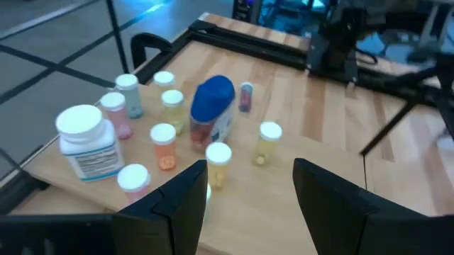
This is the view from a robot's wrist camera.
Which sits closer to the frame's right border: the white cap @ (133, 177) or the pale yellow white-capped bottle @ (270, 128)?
the pale yellow white-capped bottle

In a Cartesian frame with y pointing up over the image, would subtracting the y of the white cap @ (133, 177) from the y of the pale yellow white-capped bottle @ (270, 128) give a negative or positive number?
positive

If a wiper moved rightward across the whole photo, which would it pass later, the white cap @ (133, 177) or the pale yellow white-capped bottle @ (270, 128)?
the pale yellow white-capped bottle

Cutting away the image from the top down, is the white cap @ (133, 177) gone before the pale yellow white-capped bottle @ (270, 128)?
no

